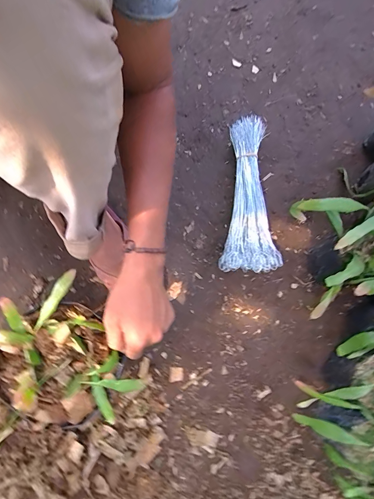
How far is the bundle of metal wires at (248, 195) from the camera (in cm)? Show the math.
Endpoints: (252, 114), (252, 271)
Real span ~ 30.2 cm
Span in pixels = 271 - 114 = 157 px
Focal length ~ 290 px
Distance from the camera = focal length * real span / span in pixels = 290 * 30.2 / 157 = 55.8 cm
